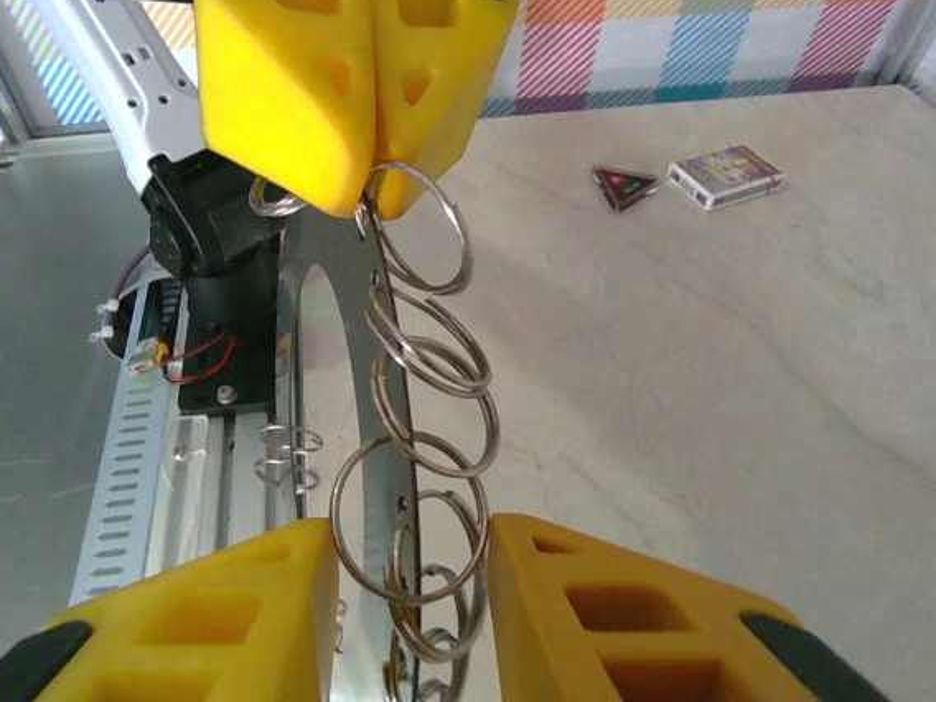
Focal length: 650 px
Q1. Give me the longest visible dimension of the small box at (722, 178).
[A] 9.2 cm [B] 17.8 cm
A1. [A] 9.2 cm

